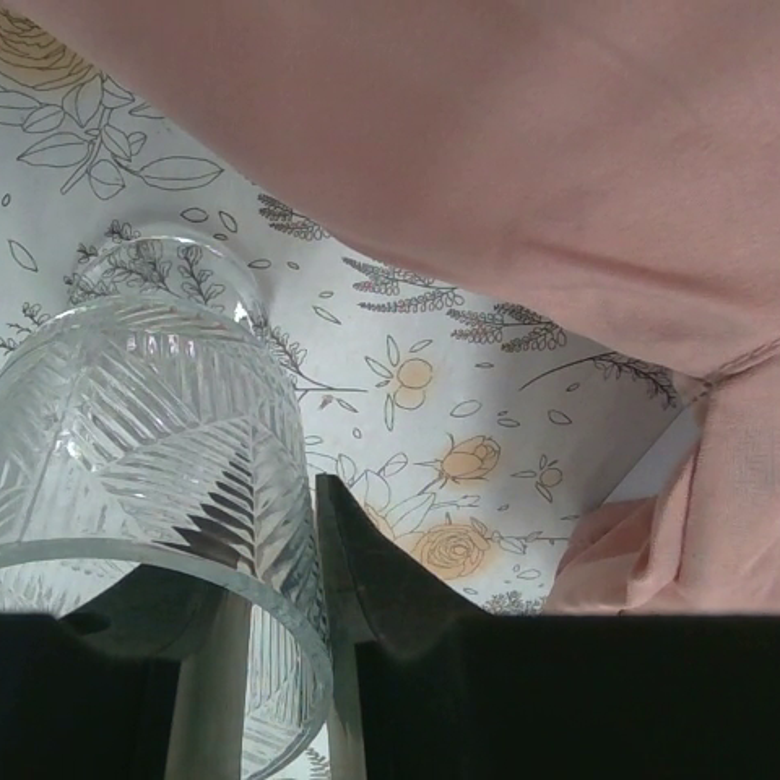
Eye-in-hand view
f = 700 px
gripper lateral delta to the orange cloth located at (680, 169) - Right by 5.1 cm.
